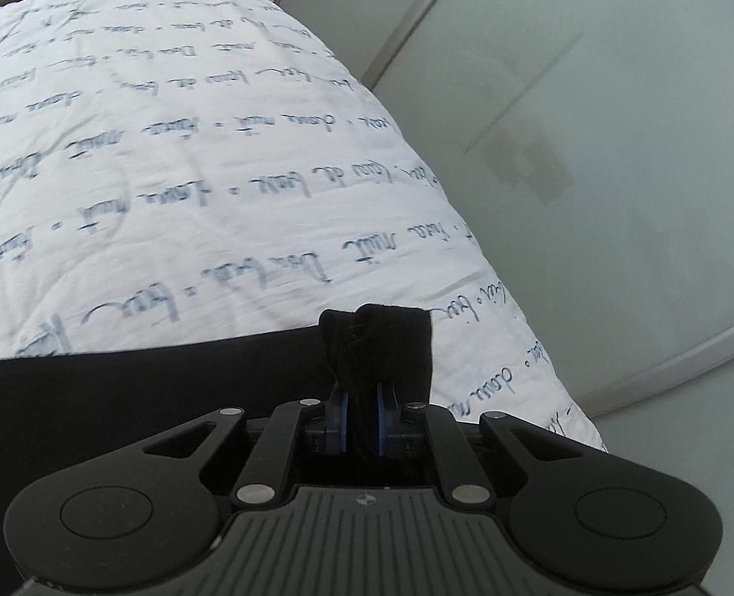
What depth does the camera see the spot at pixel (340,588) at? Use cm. Approximately 4.0cm.
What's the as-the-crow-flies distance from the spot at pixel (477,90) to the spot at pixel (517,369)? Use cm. Approximately 49.0cm.
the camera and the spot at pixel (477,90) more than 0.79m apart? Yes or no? No.
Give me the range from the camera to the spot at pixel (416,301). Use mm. Approximately 249mm.
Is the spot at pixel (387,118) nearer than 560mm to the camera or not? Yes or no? Yes.
